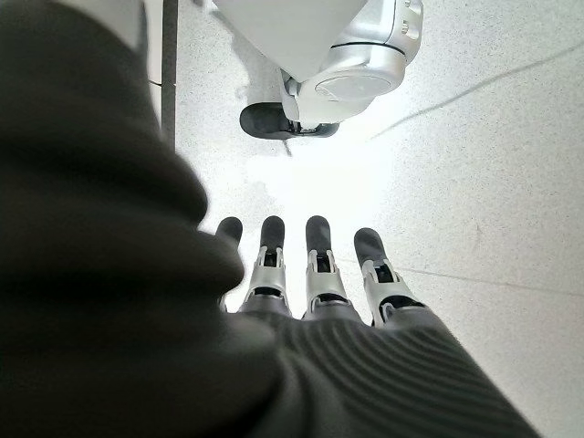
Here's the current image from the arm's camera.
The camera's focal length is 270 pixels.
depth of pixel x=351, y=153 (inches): 21.3
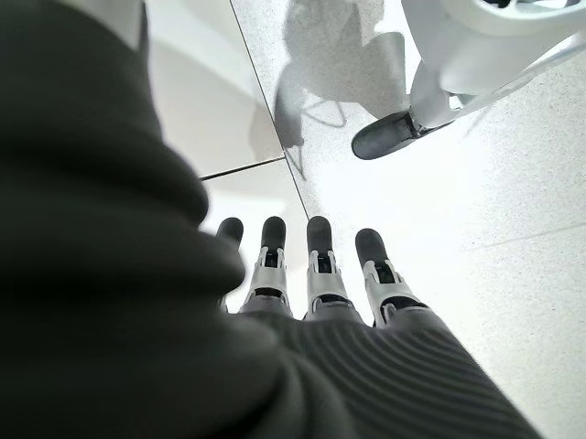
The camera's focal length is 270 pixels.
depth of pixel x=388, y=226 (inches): 22.4
